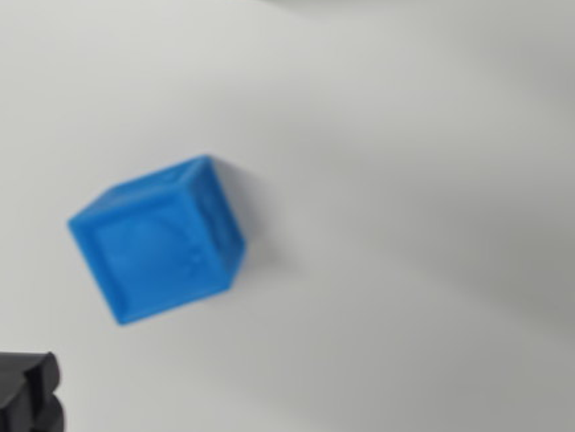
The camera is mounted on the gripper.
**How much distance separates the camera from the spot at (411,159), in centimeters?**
Somewhere near 32.7 centimeters.

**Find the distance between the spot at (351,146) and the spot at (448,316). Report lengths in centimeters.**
Roughly 10.5 centimeters in a straight line.

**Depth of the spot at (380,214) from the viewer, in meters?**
Close to 0.337 meters.

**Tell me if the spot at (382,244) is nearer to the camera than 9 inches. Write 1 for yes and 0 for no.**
0

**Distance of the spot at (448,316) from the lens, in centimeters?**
Around 35.1 centimeters.

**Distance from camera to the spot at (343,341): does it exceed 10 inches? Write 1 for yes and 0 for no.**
1

